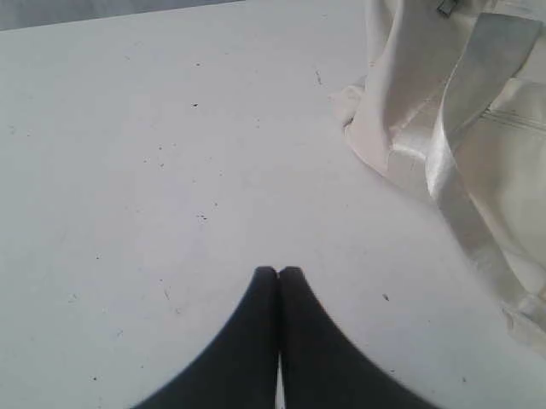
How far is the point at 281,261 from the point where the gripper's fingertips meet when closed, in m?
0.151

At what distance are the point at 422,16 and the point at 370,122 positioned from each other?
0.088 m

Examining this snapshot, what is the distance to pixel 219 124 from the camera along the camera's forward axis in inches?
15.60

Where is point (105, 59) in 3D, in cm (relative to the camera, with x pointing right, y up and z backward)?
(-20.9, 16.0, -53.4)

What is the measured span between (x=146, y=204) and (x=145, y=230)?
0.029m

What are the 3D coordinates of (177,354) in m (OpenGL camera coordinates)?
(-0.051, -0.092, -0.230)

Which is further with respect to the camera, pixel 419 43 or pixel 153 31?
pixel 153 31

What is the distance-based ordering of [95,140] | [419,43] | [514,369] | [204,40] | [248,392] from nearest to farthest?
1. [248,392]
2. [514,369]
3. [419,43]
4. [95,140]
5. [204,40]

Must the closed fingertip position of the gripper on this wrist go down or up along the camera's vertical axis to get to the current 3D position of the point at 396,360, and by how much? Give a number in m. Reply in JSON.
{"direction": "down", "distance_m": 0.057}

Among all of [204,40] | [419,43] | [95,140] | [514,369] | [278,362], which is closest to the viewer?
[278,362]

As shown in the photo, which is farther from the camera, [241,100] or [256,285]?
[241,100]

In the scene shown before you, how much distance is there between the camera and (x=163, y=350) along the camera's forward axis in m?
0.233

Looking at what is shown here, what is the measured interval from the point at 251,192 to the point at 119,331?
131 millimetres

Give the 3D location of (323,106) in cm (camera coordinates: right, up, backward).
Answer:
(4.9, 7.5, -39.7)

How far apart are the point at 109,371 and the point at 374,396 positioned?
0.685 ft

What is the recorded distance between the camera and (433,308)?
23.4 centimetres

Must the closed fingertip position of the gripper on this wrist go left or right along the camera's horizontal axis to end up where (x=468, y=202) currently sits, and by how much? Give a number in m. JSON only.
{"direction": "right", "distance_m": 0.099}

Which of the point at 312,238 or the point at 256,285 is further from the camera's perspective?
the point at 312,238

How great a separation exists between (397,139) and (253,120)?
0.176 m

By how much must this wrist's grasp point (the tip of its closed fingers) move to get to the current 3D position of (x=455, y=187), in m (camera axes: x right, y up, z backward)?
(0.095, 0.031, -0.102)

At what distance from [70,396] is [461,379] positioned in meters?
0.199

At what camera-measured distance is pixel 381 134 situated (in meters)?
0.251

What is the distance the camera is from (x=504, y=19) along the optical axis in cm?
26.6

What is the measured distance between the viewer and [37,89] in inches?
19.33

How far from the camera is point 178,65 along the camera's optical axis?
19.71 inches

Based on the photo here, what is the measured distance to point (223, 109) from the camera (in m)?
0.414

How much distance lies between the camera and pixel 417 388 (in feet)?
0.672
